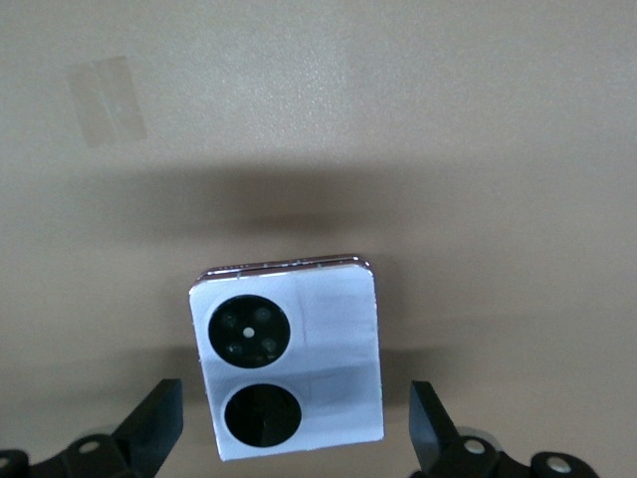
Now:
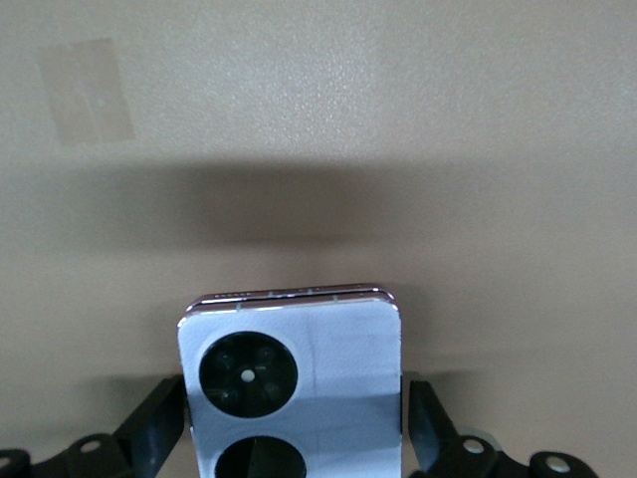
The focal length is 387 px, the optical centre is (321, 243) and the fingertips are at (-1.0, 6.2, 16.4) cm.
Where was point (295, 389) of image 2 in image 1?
[288, 343]
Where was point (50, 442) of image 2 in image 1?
[84, 405]
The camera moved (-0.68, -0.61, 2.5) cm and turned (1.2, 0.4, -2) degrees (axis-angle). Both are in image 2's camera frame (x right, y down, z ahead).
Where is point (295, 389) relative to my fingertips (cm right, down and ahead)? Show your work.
Same point in image 1: (288, 343)
Lens distortion: small
With the camera's turn undone = (288, 343) rotated by (-1.2, -0.4, 2) degrees = (281, 350)
Shift in y = 350 - 389 = -39 px
Pixels from centre = 350 - 243 = 107 px
Depth = (focal length * move down - pixels from centre * move ahead) / shift = (387 * (-0.61) - 107 * 2.5) / (-39) = (-236.07 - 267.5) / (-39) = -503.57 / (-39) = 12.9 cm
Right of the camera = (x - centre x) * depth / focal length = (295 - 321) * 12.9 / 387 = -0.9 cm
Down from the camera = (y - centre y) * depth / focal length = (389 - 243) * 12.9 / 387 = 4.9 cm
From the fingertips = (right, down, depth) - fingertips = (-0.9, 4.9, 12.9) - (-1.0, 6.2, 16.4) = (0.1, -1.3, -3.5) cm
Would the fingertips close on that exact spot? maybe
